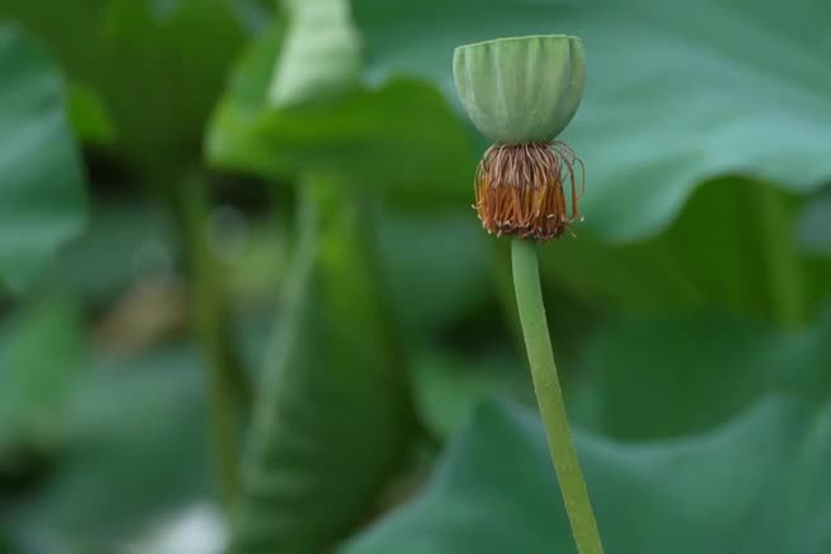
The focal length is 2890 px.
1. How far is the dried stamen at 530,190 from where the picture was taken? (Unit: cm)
~114.9 centimeters
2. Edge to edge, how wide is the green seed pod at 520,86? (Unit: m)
~0.051 meters
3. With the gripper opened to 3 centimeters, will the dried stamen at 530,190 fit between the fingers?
No
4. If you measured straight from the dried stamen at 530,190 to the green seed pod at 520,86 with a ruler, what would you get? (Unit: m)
~0.043 meters
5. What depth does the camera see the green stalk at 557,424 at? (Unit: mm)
~1182 millimeters
